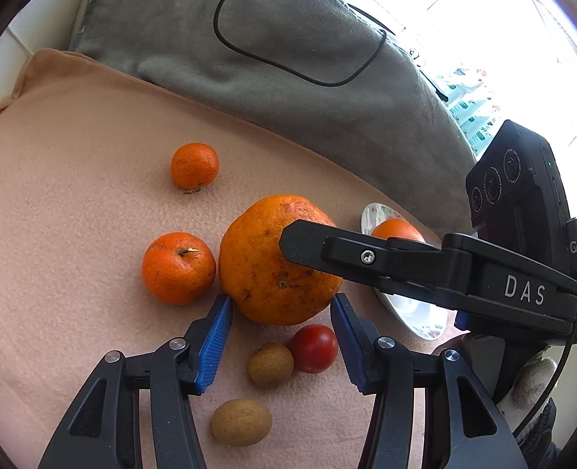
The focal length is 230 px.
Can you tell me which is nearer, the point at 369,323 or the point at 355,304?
the point at 369,323

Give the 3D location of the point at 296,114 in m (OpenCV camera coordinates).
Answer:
(0.009, -0.130, 0.227)

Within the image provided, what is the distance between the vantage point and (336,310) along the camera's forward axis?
10.7cm

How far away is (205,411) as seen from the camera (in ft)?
0.29

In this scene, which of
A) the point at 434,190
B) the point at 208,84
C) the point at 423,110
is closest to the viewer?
the point at 208,84

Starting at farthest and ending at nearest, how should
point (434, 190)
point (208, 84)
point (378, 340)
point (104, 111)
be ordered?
point (434, 190) → point (208, 84) → point (104, 111) → point (378, 340)

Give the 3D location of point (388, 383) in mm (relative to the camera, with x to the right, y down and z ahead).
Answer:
(31, 45, 55)

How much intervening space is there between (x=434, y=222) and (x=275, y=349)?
0.45 m

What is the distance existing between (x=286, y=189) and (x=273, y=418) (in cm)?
19.9

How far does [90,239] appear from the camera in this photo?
10.0 centimetres

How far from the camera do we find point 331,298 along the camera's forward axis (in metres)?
0.12

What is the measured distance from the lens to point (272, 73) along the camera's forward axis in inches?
7.78

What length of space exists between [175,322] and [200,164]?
0.344ft

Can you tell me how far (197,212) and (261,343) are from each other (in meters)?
0.10

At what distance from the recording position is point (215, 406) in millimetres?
93

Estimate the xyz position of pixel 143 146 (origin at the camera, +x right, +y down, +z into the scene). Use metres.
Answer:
(-0.120, -0.074, 0.155)

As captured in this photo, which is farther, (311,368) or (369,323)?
(311,368)

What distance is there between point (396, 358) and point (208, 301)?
0.11m

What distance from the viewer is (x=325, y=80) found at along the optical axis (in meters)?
0.20

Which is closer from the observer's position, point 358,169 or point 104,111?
point 104,111

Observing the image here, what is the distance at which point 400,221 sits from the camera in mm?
225

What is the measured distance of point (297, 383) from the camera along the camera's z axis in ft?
0.42

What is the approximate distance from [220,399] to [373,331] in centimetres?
8.7
